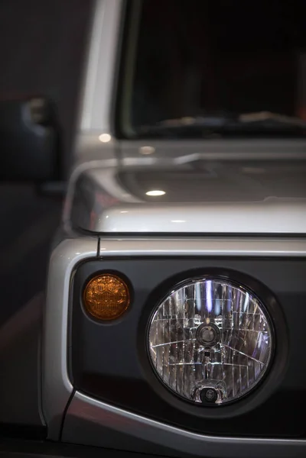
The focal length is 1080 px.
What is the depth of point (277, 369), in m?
1.47
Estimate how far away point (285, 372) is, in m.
1.46
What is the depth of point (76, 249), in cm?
148.4
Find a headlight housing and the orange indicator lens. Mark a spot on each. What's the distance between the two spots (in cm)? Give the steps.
Headlight housing: at (209, 340), depth: about 146.6 cm
Orange indicator lens: at (106, 297), depth: about 148.4 cm
Difference in the image plane: about 15.3 cm
Depth difference = 148.4 - 146.6 = 1.8 cm
Total distance = sqrt(difference in the image plane^2 + depth difference^2) = sqrt(15.3^2 + 1.8^2) = 15.4 cm
